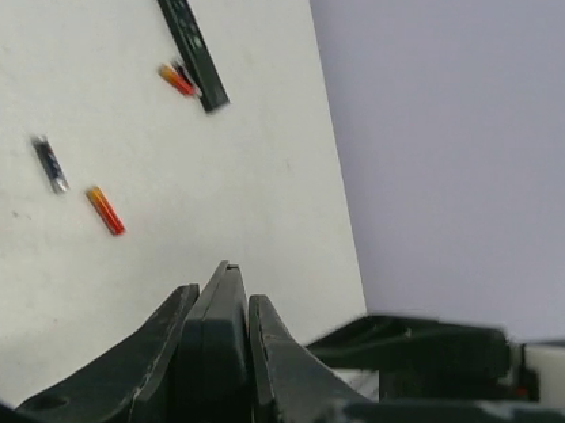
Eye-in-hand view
What depth does the camera see the point at (395, 124) at?
a. 869 mm
b. 1425 mm
c. 2337 mm
a. 869 mm
Work out how far the point at (204, 68) is from the point at (14, 37).
a. 218 mm
b. 360 mm
c. 594 mm
d. 132 mm
a. 218 mm
Work out how far the point at (94, 232) is from the camera's viewpoint.
a. 409 mm
b. 605 mm
a. 409 mm
Determine whether the point at (438, 151) is positioned farther from the camera than the point at (14, 37).
a. No
b. Yes
b. Yes
Kindly provide the distance between the point at (514, 145) and the point at (94, 232).
a. 619 mm
b. 887 mm
c. 1271 mm
d. 432 mm
a. 619 mm
